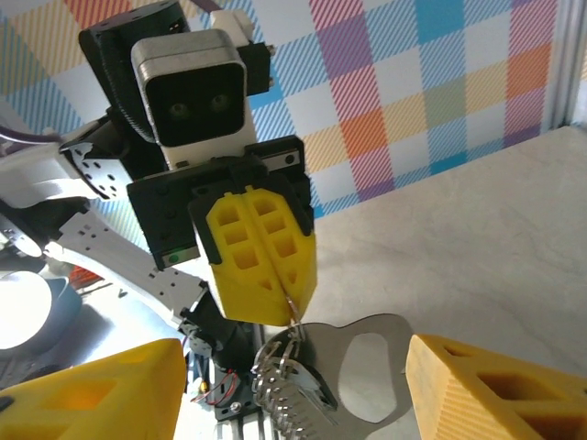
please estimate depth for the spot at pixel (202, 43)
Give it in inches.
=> Around 5.6 in
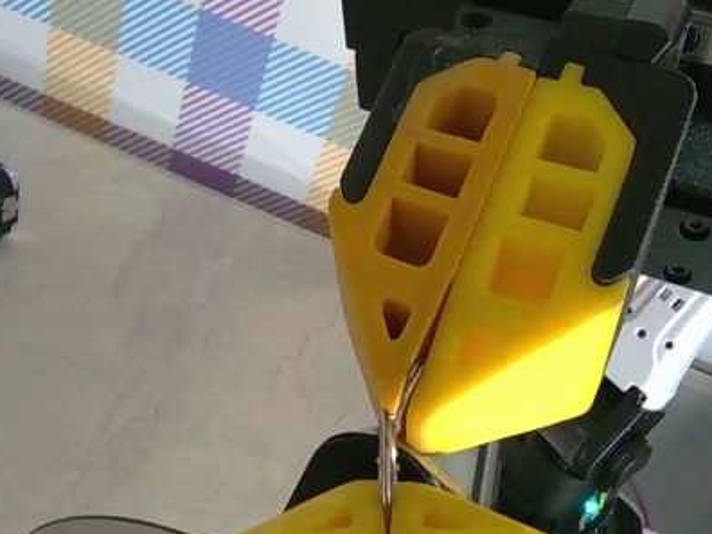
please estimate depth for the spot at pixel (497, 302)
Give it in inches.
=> Around 4.1 in
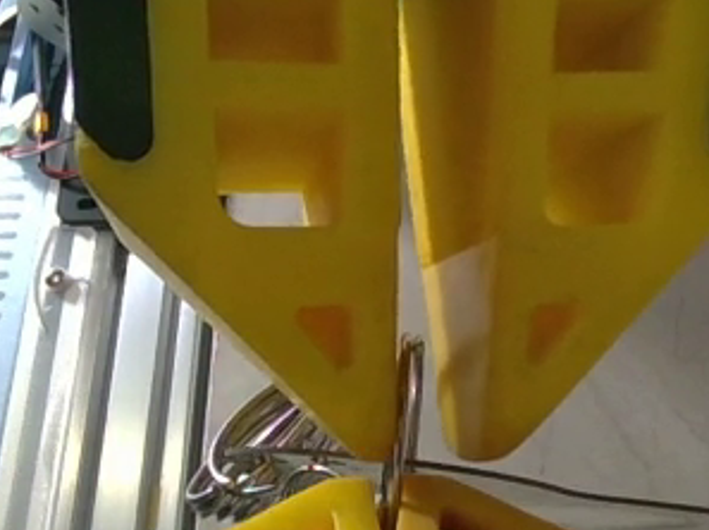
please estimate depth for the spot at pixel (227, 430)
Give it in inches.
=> Around 16.8 in
